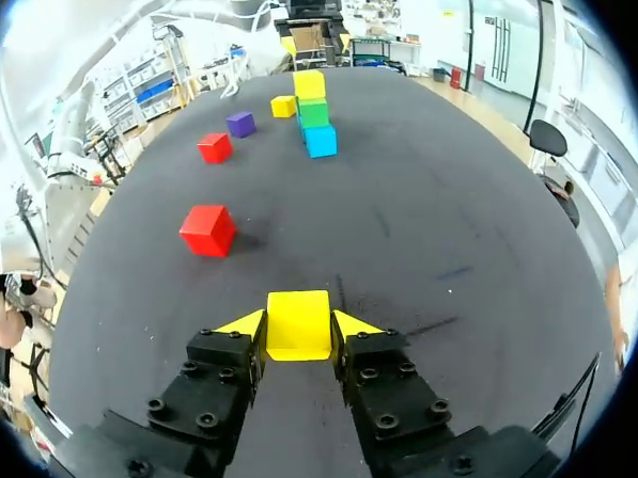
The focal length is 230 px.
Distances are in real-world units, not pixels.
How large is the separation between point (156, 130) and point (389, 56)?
14.456ft

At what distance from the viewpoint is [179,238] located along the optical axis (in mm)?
184

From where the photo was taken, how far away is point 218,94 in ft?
1.708

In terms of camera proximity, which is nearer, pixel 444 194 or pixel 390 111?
pixel 444 194

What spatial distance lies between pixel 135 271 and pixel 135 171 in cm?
24.9

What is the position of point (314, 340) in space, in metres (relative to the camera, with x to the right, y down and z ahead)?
(-0.001, 0.045, 0.093)

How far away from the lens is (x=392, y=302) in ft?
0.450

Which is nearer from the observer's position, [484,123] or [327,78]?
[327,78]

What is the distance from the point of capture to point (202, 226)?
0.150 m

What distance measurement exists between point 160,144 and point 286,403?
47.6cm

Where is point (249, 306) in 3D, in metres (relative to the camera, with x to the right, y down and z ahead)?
(-0.046, 0.046, 0.142)

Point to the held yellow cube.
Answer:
(298,324)

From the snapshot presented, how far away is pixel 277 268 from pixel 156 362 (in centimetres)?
11.9

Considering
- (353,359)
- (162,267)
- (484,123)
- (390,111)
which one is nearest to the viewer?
(353,359)

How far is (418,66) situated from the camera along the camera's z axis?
3.262m

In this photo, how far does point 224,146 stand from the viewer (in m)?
0.255

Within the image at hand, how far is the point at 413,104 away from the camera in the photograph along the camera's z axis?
35.3 centimetres

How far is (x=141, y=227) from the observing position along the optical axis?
198 mm
